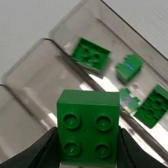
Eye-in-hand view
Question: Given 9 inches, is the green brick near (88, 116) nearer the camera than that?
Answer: Yes

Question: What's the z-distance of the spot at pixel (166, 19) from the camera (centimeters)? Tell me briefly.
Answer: The distance from the camera to the spot at pixel (166, 19) is 35.8 centimeters.

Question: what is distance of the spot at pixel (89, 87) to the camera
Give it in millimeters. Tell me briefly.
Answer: Measured from the camera, the spot at pixel (89, 87) is 355 millimeters away.

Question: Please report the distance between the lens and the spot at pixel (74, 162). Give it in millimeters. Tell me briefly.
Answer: The camera is separated from the spot at pixel (74, 162) by 138 millimeters.

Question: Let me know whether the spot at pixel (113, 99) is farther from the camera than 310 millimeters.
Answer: No

